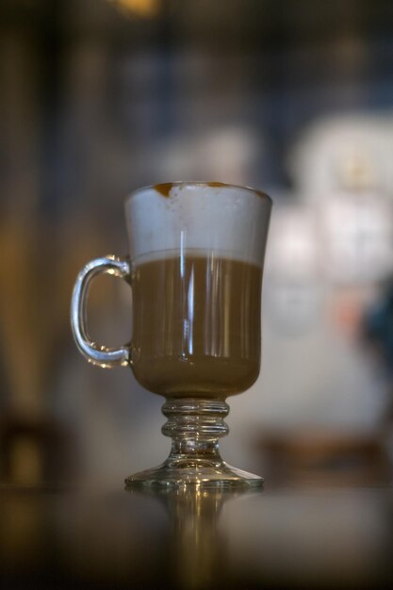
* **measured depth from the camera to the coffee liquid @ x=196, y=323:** 0.569 metres.
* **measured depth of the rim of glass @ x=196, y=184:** 0.567 metres.
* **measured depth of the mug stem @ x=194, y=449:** 0.559 metres.
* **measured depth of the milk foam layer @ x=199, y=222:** 0.568 metres.
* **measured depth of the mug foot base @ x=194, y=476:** 0.531 metres.
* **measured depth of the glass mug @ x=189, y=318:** 0.570 metres.
